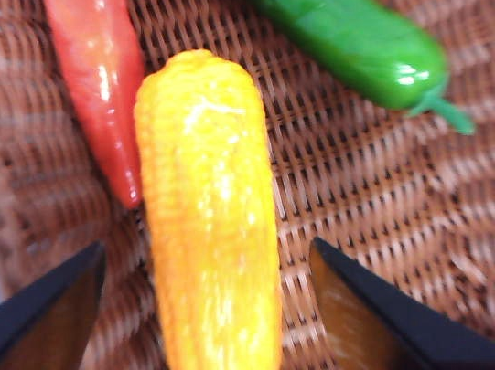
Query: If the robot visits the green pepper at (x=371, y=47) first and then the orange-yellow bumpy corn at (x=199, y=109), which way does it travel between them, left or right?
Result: Left
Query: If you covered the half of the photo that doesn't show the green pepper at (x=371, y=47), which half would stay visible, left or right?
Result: Right
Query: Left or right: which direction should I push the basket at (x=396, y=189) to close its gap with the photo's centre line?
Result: Left
